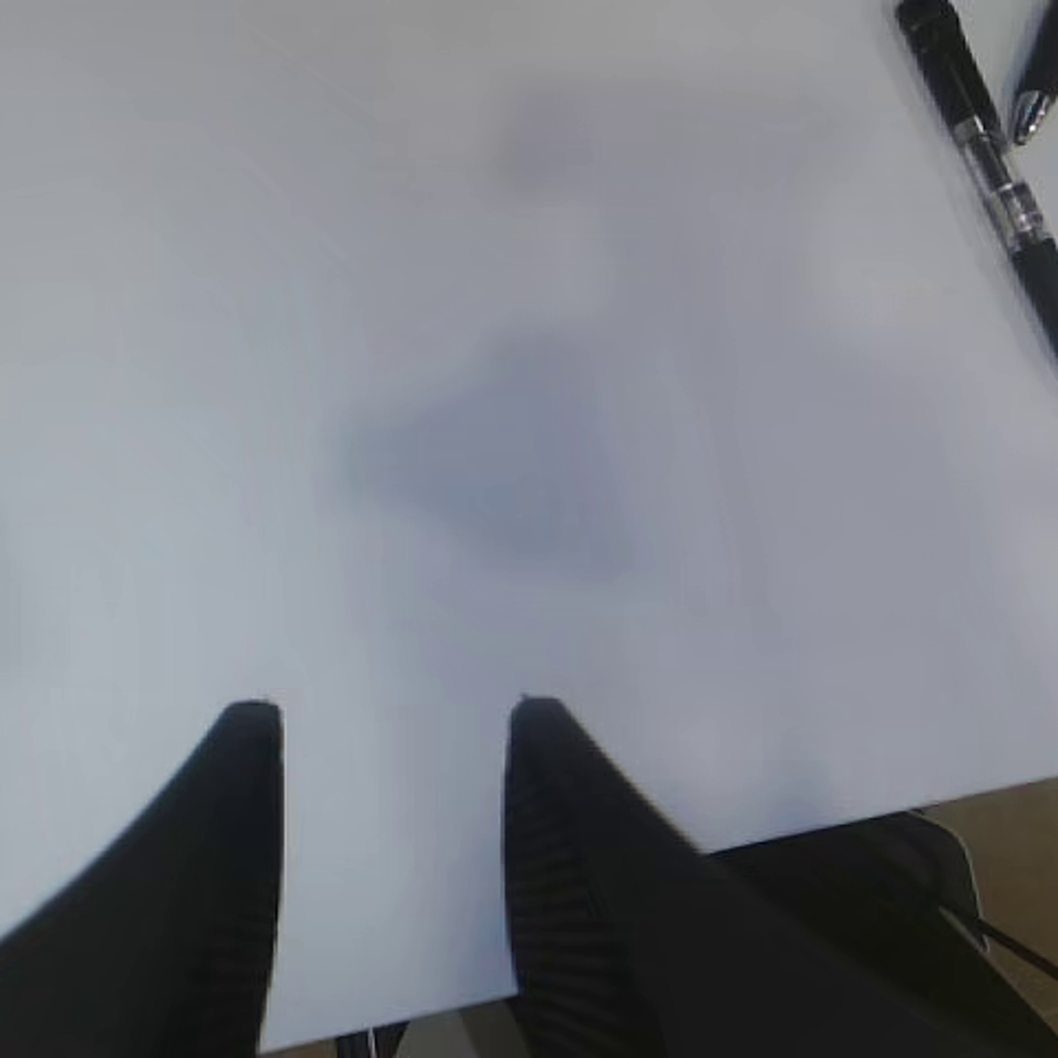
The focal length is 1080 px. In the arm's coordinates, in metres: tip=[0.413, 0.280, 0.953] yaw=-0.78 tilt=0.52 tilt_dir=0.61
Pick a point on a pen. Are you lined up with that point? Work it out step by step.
Pen: at (964, 126)
Going straight down, the gripper lands at: (318, 698)
Error right in the picture: about 0.195 m
Error up in the picture: about 0.174 m
Picture right, in the arm's axes = (cos(yaw), sin(yaw)) = (cos(-0.78), sin(-0.78)) = (0.711, -0.703)
Picture up, in the arm's axes = (-sin(yaw), cos(yaw)) = (0.703, 0.711)
Move = error right * picture right + error up * picture up = 0.195 * (0.711, -0.703) + 0.174 * (0.703, 0.711) = (0.261, -0.013) m
Target = tip + move = (0.413, 0.280) + (0.261, -0.013) = (0.674, 0.267) m
Length of the move = sqrt(0.261^2 + (-0.013)^2) = 0.261 m
Lined up (within 0.02 m)? 0.261 >= 0.02, so no
